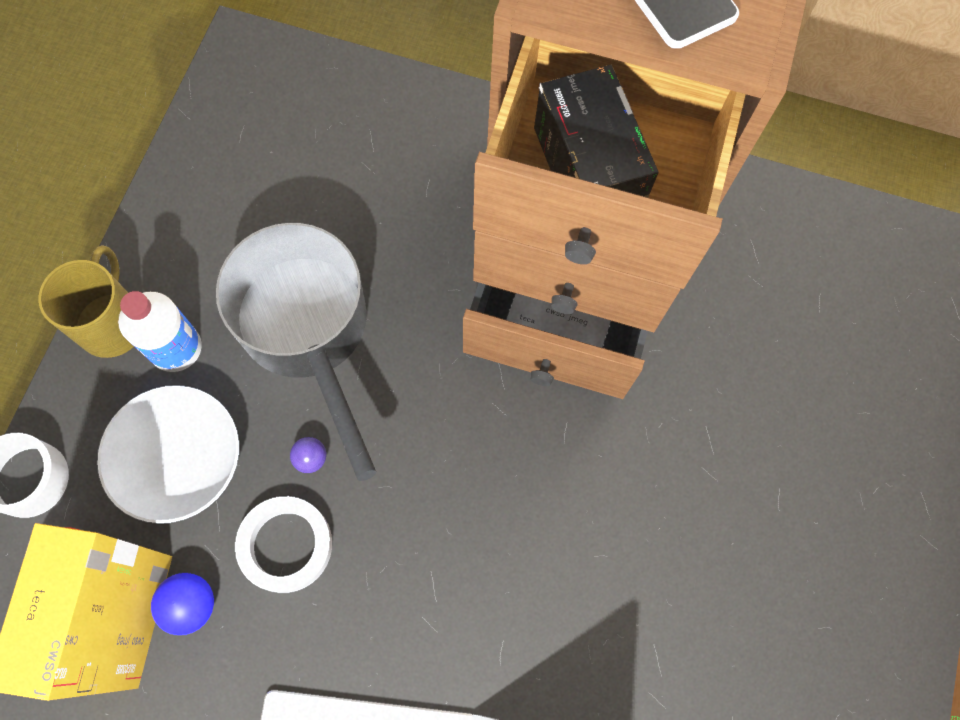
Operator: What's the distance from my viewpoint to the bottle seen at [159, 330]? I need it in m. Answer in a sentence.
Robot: The bottle seen at [159, 330] has a depth from the camera of 0.992 meters.
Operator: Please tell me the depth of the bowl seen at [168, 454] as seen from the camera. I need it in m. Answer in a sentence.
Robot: From the viewpoint of this photo, the bowl seen at [168, 454] is 1.057 meters away.
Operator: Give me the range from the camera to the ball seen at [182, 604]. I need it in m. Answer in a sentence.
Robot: The ball seen at [182, 604] sits 0.944 meters from the camera.
